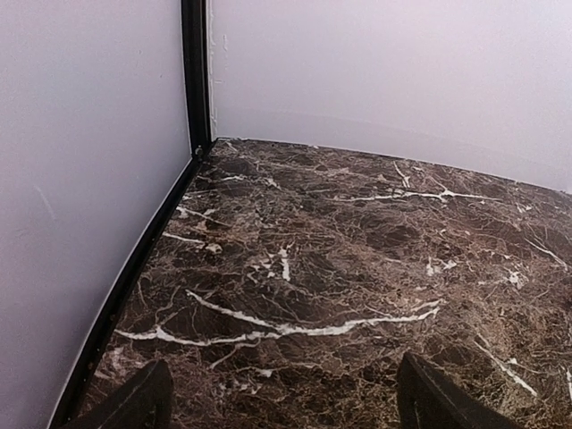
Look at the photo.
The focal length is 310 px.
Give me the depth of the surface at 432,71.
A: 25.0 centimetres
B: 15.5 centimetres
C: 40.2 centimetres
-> C
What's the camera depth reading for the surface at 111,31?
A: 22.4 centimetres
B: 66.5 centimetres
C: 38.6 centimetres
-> A
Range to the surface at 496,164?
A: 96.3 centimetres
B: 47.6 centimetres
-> B
